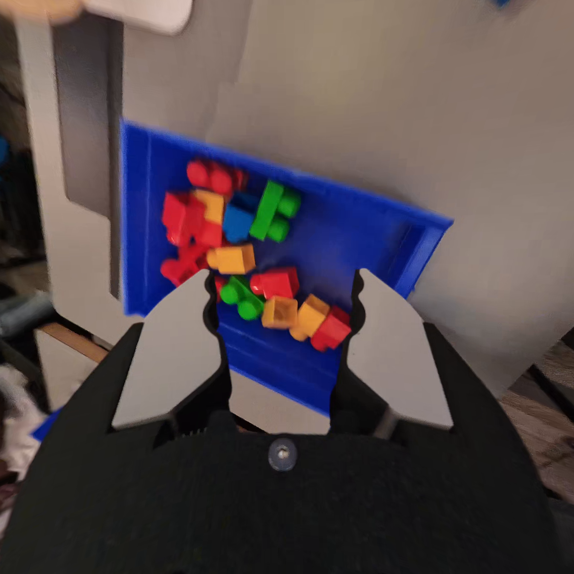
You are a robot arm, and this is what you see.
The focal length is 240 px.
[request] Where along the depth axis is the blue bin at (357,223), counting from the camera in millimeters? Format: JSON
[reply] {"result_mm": 272}
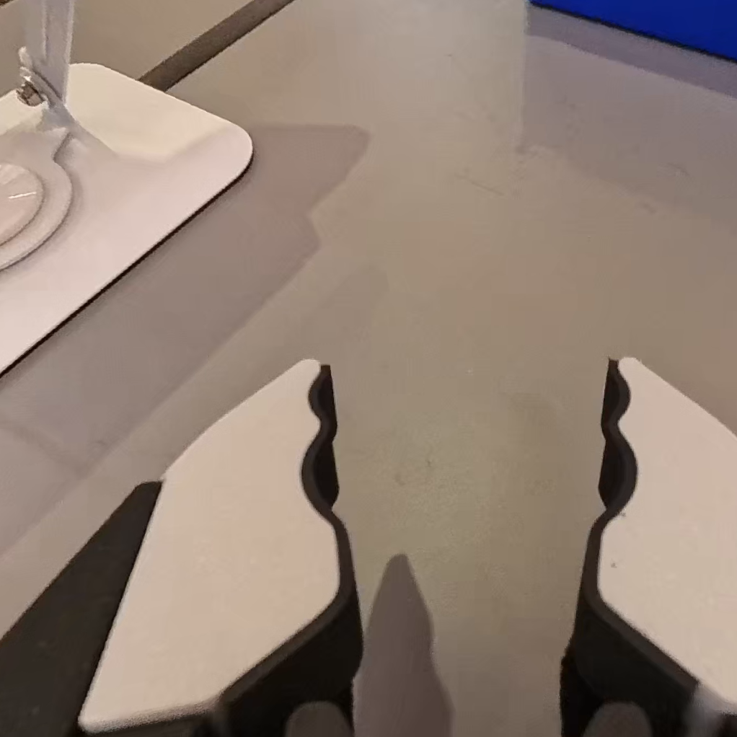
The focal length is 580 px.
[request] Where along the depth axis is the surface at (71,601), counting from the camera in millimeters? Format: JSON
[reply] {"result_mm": 77}
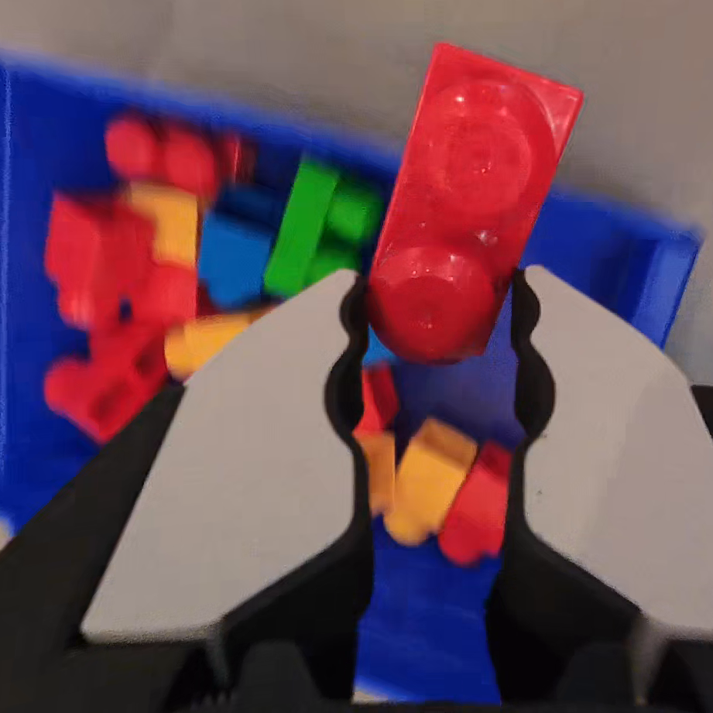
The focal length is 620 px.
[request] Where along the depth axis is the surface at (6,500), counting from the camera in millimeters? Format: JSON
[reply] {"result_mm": 341}
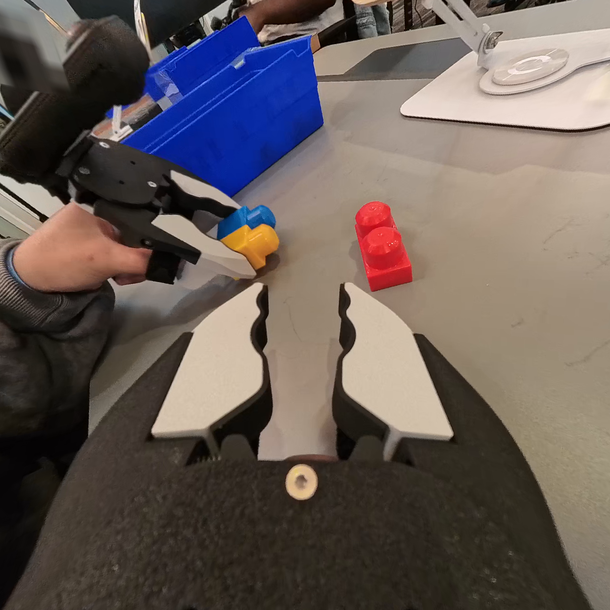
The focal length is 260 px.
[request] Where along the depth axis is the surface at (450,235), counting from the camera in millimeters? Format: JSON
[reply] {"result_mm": 203}
